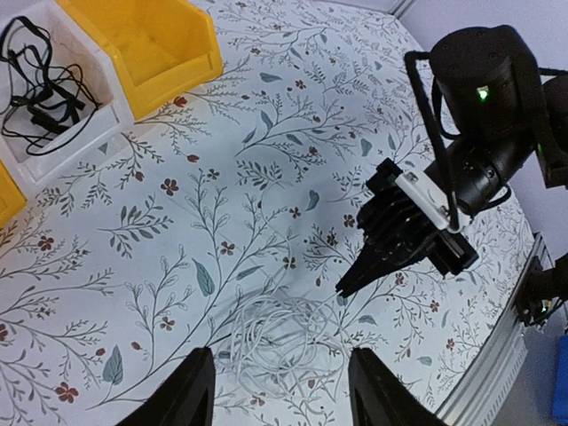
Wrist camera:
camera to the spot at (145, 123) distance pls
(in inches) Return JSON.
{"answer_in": 11.1}
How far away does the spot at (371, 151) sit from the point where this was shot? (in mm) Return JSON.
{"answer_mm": 403}
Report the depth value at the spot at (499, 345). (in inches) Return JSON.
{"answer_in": 15.1}
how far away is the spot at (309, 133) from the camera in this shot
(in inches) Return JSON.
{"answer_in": 14.4}
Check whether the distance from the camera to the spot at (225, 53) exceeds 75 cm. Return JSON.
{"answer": false}
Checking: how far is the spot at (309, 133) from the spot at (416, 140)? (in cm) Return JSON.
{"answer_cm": 21.6}
